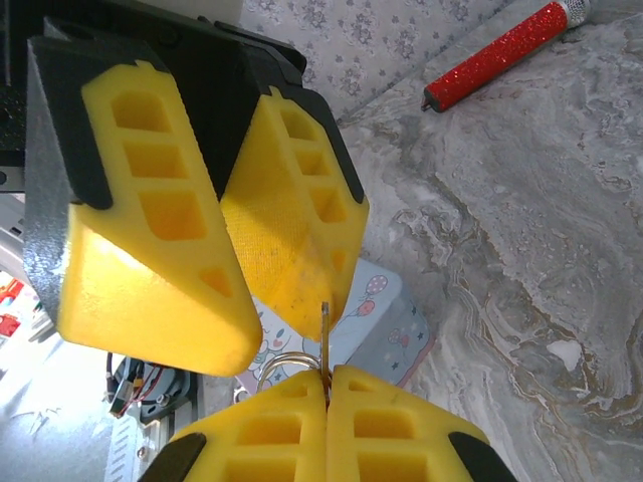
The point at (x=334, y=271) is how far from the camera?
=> The point at (x=334, y=271) sits about 9.2 centimeters away.
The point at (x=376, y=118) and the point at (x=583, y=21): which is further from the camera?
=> The point at (x=376, y=118), by depth.
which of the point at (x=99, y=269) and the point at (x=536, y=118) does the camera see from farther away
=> I'd go with the point at (x=536, y=118).
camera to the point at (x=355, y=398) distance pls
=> It's 7.5 centimeters away.
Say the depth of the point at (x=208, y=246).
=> It's roughly 7.1 centimeters from the lens.
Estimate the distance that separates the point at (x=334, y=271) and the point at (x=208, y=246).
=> About 3.2 centimeters, straight-line.
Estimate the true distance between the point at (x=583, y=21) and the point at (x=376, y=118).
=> Roughly 29.0 centimeters in a straight line.
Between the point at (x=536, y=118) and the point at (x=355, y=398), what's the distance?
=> Best guess: 45.2 centimeters.
